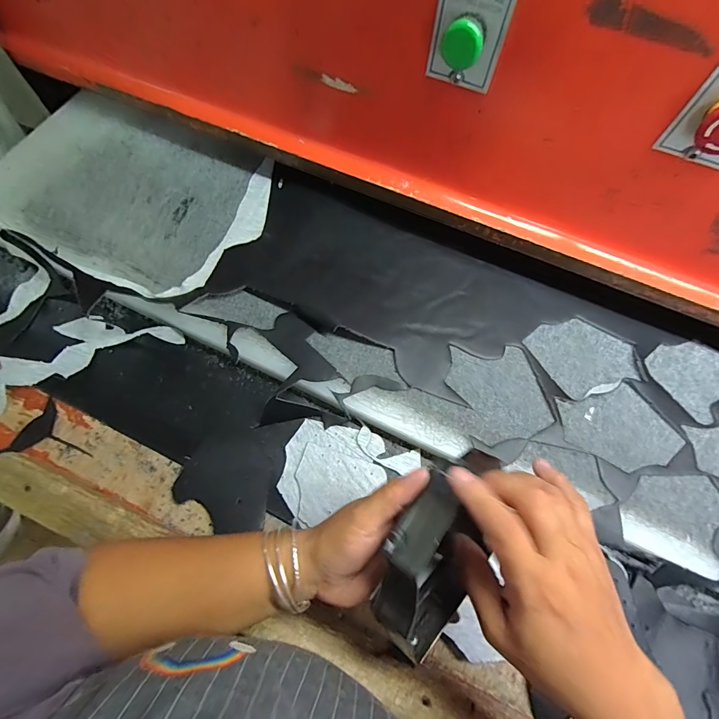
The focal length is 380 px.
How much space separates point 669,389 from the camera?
46.1 centimetres

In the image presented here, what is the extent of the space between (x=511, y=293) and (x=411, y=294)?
0.13 meters

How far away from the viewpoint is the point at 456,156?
425 mm

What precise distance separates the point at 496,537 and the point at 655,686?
12.0 cm

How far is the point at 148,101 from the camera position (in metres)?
0.52

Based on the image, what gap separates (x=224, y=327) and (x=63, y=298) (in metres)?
0.24

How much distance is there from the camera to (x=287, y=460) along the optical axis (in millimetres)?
440

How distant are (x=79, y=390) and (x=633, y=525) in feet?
2.11

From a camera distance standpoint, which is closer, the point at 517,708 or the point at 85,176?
the point at 517,708

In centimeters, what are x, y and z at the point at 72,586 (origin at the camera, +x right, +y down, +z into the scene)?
(-19.8, 15.6, 26.3)

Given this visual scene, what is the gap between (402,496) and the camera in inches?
10.74

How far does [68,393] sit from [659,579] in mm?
692

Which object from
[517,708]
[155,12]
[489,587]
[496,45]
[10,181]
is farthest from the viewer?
[10,181]

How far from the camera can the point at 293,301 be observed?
46.9cm

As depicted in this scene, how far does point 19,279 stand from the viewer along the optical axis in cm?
51.5

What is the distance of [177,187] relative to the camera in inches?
21.46

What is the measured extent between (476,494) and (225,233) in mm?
464

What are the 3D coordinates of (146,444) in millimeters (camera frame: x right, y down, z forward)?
(-244, 98, 437)

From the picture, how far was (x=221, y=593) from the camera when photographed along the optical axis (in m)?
0.27

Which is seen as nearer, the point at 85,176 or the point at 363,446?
the point at 363,446

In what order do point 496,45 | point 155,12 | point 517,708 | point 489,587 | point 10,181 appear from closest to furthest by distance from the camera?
point 489,587 → point 496,45 → point 517,708 → point 155,12 → point 10,181

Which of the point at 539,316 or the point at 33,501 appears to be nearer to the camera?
the point at 33,501

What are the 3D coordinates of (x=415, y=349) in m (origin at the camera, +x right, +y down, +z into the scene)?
(0.069, -0.012, 0.469)
